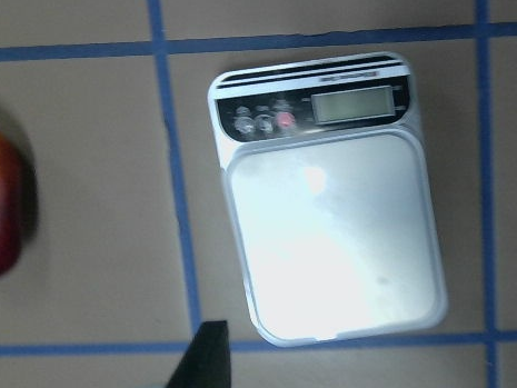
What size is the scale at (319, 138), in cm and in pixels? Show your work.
Physical span ≈ 20.4 cm
Edge pixels: (307, 61), (347, 337)
Span in the image = √((347 − 307)² + (337 − 61)²) = 279 px
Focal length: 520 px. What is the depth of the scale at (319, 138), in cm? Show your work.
Depth = focal length × physical span ÷ span in the image = 520 × 20.4 ÷ 279 = 38.0 cm
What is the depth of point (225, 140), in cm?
37.4
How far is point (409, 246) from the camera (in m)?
0.370
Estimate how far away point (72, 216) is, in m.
0.405
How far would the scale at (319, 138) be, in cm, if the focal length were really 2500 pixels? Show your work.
Depth = focal length × physical span ÷ span in the image = 2500 × 20.4 ÷ 279 = 182.8 cm
